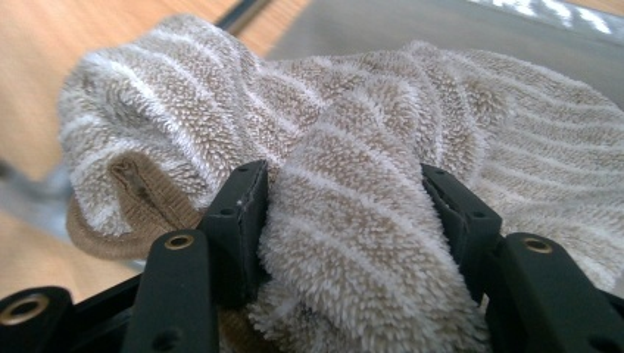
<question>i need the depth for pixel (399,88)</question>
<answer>The depth is 10.4 cm.</answer>
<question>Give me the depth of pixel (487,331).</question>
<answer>The camera is 6.5 cm from pixel (487,331).</answer>
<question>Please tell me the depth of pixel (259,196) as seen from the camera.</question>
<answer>8.6 cm, roughly.</answer>
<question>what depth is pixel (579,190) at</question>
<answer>Pixel (579,190) sits about 11.2 cm away.</answer>
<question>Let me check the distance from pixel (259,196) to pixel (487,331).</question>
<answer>My estimate is 6.1 cm.</answer>
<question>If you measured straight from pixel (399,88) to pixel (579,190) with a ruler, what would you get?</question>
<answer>Estimated: 7.4 cm.</answer>
